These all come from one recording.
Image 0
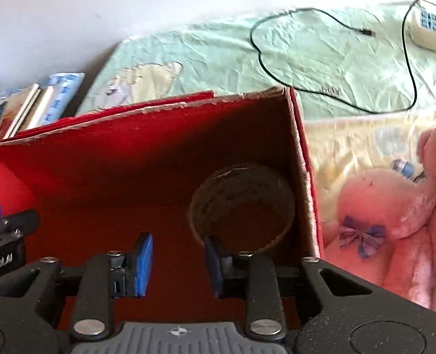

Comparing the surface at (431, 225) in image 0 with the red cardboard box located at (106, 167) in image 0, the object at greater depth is the red cardboard box located at (106, 167) in image 0.
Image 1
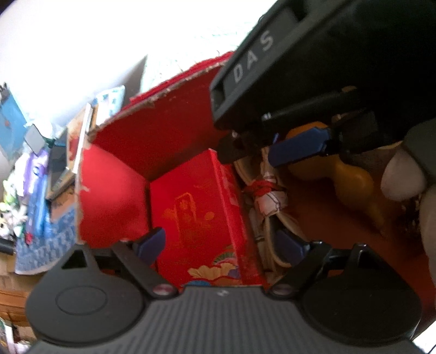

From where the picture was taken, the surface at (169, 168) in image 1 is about twenty-three centimetres away.
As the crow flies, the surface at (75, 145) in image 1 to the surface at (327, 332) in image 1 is forty-eight centimetres.
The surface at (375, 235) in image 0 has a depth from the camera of nineteen centimetres.
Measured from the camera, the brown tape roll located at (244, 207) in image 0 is twenty-seven centimetres away.
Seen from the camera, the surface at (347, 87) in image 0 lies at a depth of thirty-five centimetres.
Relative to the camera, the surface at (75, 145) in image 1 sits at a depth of thirty-five centimetres.
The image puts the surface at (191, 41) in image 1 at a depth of forty-one centimetres.
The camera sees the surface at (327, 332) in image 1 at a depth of four centimetres.
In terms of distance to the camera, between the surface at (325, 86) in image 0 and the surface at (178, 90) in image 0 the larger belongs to the surface at (178, 90) in image 0.
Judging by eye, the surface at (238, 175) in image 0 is twenty-four centimetres from the camera.
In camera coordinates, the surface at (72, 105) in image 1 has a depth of forty-eight centimetres.
